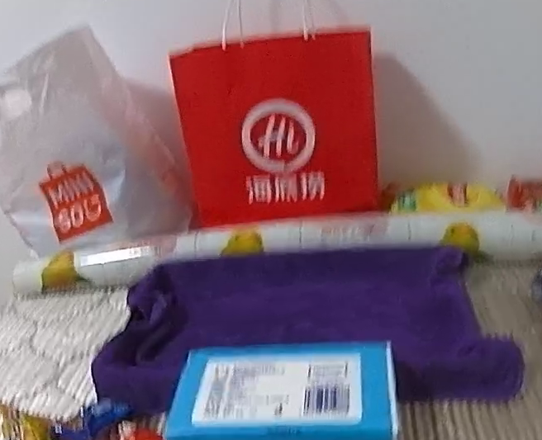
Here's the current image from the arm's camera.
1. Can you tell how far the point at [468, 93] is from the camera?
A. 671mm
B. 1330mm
A. 671mm
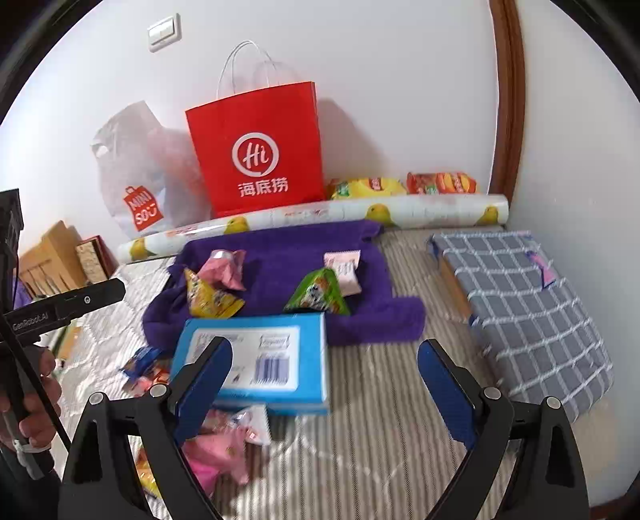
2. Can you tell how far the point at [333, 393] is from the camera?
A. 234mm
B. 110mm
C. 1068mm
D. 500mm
A. 234mm
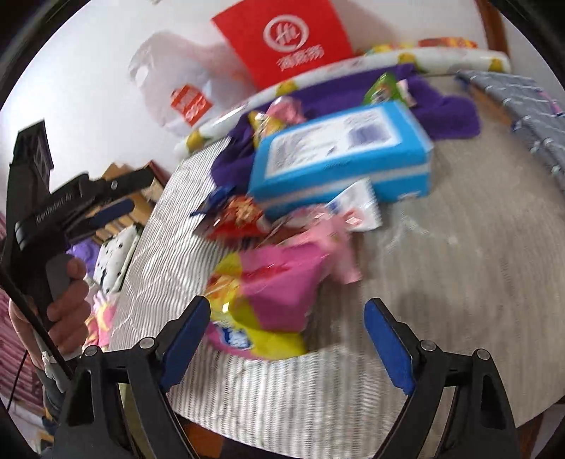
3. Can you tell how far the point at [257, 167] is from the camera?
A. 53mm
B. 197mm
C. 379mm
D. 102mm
B. 197mm
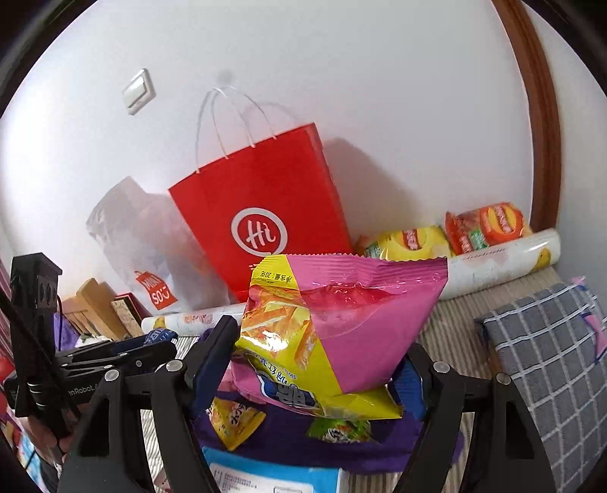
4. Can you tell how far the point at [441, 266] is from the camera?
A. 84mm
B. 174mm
A. 84mm
